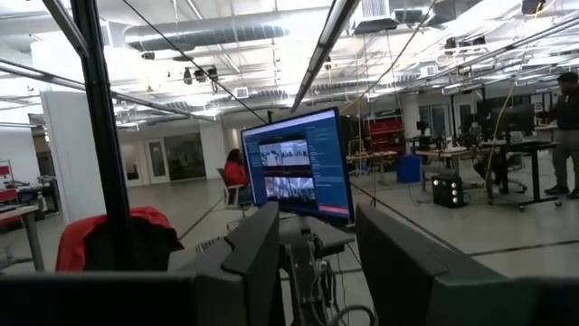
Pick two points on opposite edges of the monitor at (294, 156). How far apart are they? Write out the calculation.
True size ≈ 41.9 cm
Edges: (288, 118), (303, 214)
Apparent size = √((303 − 288)² + (214 − 118)²) = 97 px
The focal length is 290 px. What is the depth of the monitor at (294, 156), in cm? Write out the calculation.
Distance from the camera = focal length × true size / apparent size = 290 × 41.9 / 97 = 125.3 cm
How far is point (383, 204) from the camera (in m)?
5.37
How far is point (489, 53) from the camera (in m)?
5.25
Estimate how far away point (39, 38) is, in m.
3.62
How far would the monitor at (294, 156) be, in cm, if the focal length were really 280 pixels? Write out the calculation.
Distance from the camera = focal length × true size / apparent size = 280 × 41.9 / 97 = 120.9 cm
